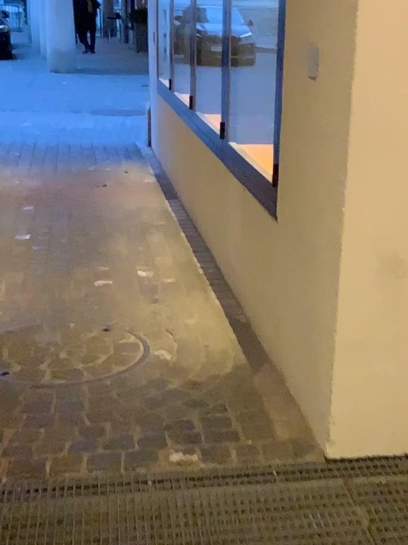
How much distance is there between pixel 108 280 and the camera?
4.16 metres

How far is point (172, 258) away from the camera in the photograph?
14.9ft

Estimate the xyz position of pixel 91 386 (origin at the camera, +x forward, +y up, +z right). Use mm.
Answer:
(3019, -383, -376)

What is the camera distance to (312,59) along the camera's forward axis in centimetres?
255

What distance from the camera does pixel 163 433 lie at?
2.71 meters

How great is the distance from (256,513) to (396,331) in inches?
25.1

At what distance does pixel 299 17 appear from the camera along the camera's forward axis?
2.61m

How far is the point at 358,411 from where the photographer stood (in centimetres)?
252

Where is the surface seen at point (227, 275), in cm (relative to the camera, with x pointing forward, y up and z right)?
(418, -2, 11)

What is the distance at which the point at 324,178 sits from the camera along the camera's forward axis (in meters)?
2.49

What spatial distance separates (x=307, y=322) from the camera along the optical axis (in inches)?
105

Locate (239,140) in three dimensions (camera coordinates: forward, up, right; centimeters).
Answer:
(442, 64, 18)

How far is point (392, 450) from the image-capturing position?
102 inches
